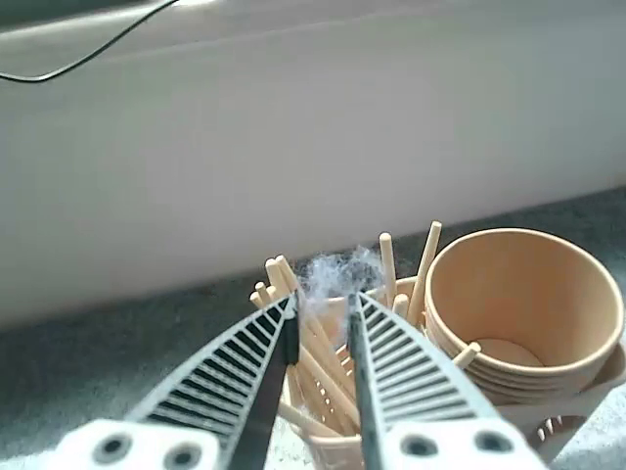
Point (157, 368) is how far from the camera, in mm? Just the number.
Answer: 391
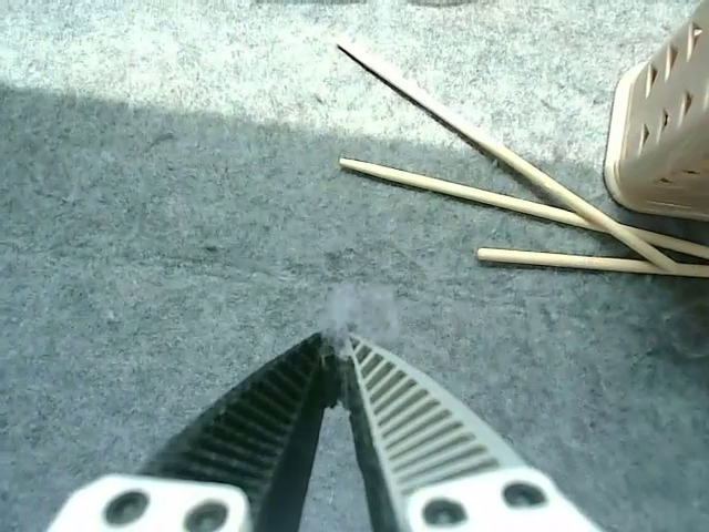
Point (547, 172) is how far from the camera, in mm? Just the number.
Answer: 239
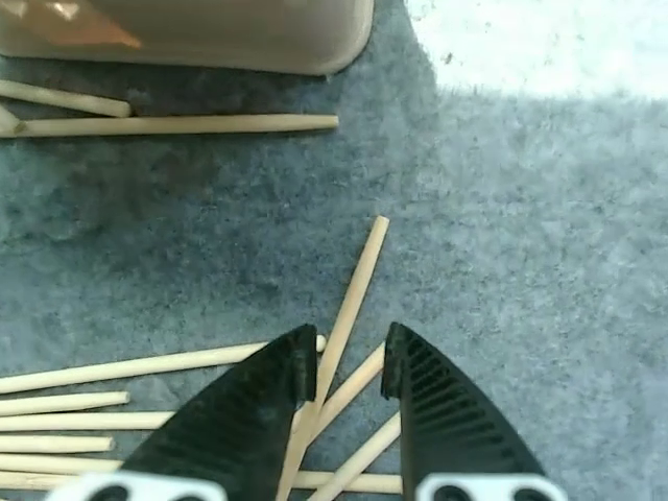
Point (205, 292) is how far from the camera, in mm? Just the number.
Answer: 165
